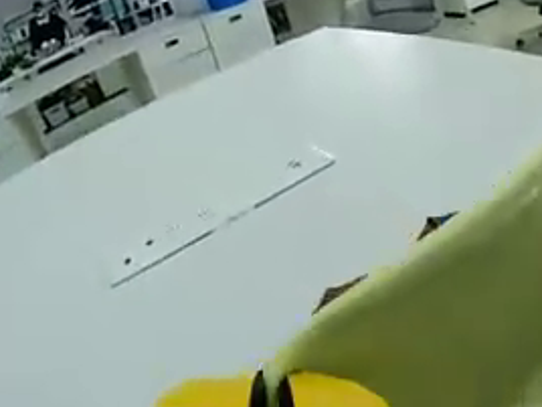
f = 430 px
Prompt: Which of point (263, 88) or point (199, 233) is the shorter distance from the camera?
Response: point (199, 233)

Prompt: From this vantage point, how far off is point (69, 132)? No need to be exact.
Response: ~370 cm

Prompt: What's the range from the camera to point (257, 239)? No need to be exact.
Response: ~43 cm

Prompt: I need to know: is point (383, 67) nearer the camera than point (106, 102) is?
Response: yes

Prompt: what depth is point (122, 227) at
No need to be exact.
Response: ~52 cm

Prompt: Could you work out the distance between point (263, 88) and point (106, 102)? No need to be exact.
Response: ~375 cm

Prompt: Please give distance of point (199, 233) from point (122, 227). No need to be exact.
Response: ~13 cm

